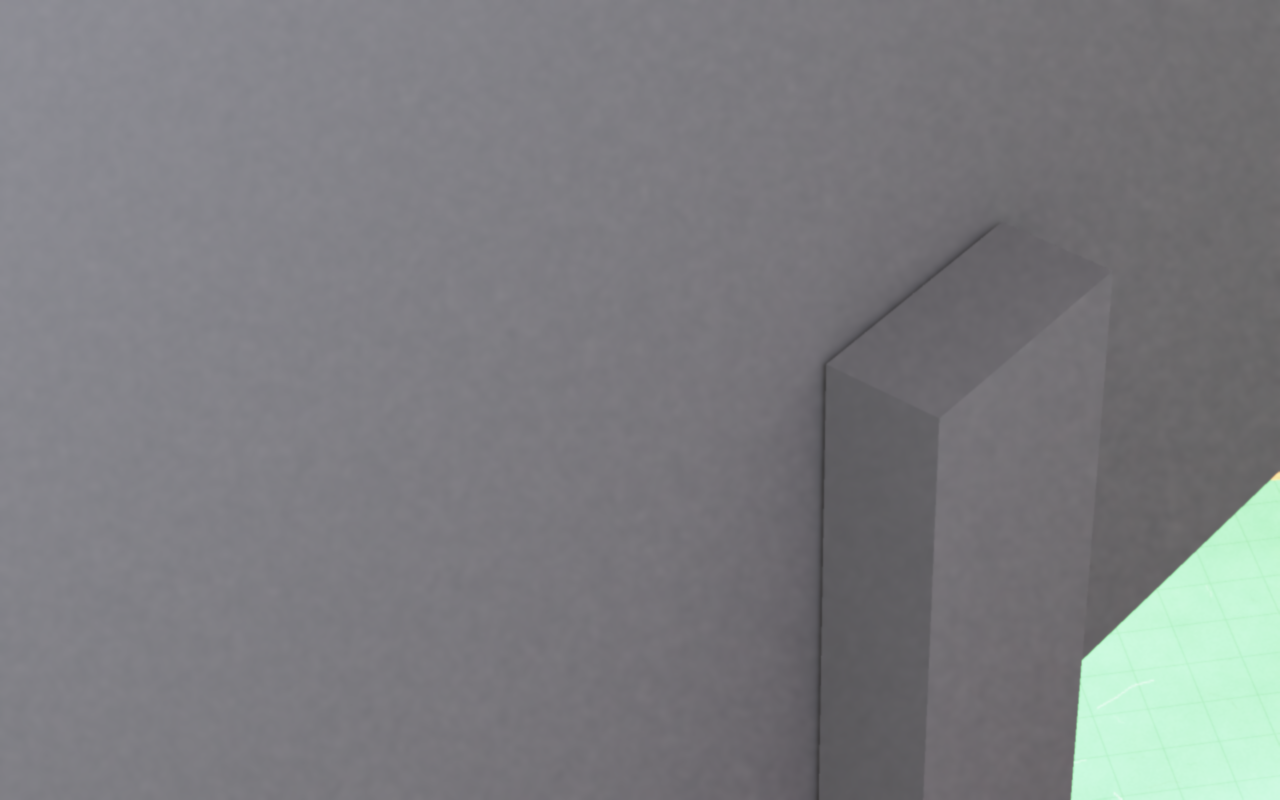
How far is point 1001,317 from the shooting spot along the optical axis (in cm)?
65.8

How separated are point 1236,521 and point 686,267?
0.472 m

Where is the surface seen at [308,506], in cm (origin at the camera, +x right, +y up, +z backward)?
(-5.0, -1.6, -54.0)

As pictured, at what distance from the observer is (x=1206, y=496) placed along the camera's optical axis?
819 millimetres

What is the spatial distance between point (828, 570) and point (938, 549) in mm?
29

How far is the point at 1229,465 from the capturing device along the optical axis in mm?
823

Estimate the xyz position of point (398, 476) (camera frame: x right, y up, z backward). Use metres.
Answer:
(-0.037, -0.012, -0.556)

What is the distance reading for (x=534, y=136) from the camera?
549mm

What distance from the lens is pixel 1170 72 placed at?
28.20 inches

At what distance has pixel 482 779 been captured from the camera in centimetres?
61.3

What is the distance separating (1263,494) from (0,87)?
2.147 feet

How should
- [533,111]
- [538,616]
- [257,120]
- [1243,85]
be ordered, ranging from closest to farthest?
[257,120], [533,111], [538,616], [1243,85]

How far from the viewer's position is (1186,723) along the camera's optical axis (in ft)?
3.196

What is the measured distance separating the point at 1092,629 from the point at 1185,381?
5.9cm

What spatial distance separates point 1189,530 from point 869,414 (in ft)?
0.634

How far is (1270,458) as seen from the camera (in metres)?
0.841

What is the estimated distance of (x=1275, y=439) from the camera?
839 millimetres

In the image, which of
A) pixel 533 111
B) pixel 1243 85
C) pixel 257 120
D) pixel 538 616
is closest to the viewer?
pixel 257 120

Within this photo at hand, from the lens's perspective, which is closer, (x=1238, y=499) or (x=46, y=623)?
(x=46, y=623)

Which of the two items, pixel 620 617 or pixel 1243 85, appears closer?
pixel 620 617

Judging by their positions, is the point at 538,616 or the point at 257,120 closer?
the point at 257,120

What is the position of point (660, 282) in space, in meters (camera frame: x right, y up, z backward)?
(0.003, 0.019, -0.595)

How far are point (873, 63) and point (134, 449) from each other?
176 millimetres
